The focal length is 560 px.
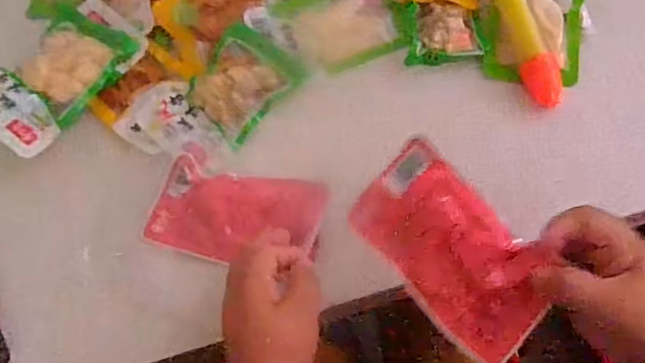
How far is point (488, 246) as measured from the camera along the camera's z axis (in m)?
0.333

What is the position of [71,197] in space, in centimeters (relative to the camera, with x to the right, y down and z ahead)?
(-19.8, 1.3, 47.4)

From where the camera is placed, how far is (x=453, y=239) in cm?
34.2

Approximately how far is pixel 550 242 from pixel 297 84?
0.265 meters

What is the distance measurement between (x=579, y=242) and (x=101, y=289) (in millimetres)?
344

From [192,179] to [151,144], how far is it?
0.175 feet

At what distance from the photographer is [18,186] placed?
0.483m

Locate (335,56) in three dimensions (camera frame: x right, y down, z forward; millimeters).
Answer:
(13, -110, 499)

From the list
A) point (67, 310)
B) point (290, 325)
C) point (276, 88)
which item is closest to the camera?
point (290, 325)

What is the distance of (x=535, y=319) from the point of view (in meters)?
0.320

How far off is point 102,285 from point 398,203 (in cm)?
23.9

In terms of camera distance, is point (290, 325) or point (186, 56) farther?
point (186, 56)

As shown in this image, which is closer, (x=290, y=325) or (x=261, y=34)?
(x=290, y=325)

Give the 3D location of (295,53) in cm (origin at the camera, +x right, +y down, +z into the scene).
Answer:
(-2.2, -11.1, 50.0)

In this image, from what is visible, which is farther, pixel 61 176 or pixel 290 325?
pixel 61 176

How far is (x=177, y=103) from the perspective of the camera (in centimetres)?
48.1

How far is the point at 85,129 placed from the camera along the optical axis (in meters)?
0.490

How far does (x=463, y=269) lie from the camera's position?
0.338 meters

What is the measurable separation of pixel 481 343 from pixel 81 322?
0.293 metres

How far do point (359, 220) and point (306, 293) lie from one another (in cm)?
5.9

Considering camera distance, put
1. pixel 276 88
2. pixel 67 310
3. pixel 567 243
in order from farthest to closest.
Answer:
pixel 276 88, pixel 67 310, pixel 567 243

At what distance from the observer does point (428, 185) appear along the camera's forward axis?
35.3 cm

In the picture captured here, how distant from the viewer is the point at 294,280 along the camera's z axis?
365mm
